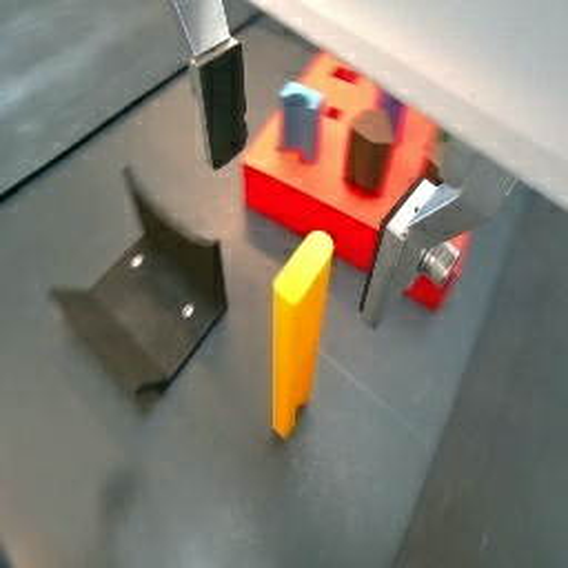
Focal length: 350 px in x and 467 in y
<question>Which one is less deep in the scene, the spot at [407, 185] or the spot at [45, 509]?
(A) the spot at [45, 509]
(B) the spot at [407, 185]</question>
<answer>A</answer>
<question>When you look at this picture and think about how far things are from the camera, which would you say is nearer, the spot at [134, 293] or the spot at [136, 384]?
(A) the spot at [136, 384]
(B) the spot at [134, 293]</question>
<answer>A</answer>
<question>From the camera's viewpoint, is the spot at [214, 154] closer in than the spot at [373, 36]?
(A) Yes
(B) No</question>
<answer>B</answer>
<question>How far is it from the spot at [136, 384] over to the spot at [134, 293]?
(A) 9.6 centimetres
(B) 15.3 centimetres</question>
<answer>A</answer>
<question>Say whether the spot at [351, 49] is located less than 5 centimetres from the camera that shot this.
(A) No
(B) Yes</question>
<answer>A</answer>
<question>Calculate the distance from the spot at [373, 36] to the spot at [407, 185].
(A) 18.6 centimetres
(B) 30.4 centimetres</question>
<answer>B</answer>
